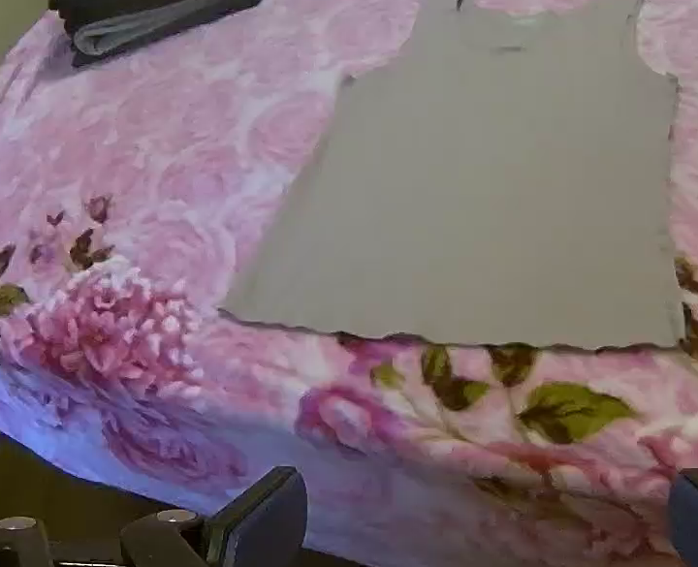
Operator: From where this photo was taken, how far away is pixel (600,298), in millimetres? Return JSON.
Robot: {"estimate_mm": 549}
Operator: For this image, determine the depth of pixel (245,315). Give it in millimetres. Return JSON.
Robot: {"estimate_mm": 661}
Operator: Tell me the distance from the viewpoint to pixel (22,550). Give it in millimetres. Return JSON.
Robot: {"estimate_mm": 81}
Operator: For the log: distance between pixel (258,149) and pixel (388,244), in millimetres? Return JSON.
Robot: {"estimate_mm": 236}
Operator: How far is pixel (582,329) from me, looking through this camera, in millimetres? Return JSON.
Robot: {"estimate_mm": 537}
Operator: Where along the depth axis is pixel (388,244), counting from the camera, in millimetres? Return JSON.
Robot: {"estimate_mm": 656}
Operator: What's the camera's distance to pixel (258,149), in millimetres? Return JSON.
Robot: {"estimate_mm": 808}
Operator: distance from camera to pixel (139,141), in millimetres? Return JSON.
Robot: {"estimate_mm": 897}
